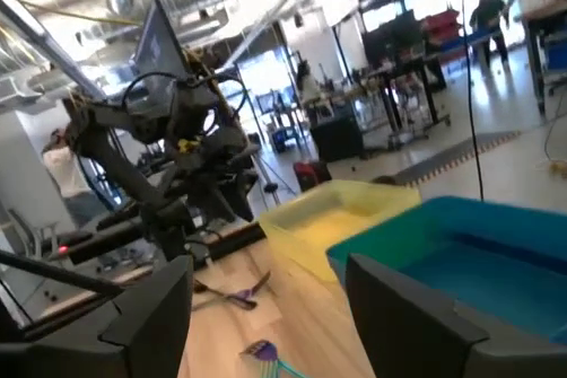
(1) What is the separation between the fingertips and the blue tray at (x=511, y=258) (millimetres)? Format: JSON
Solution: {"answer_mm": 417}
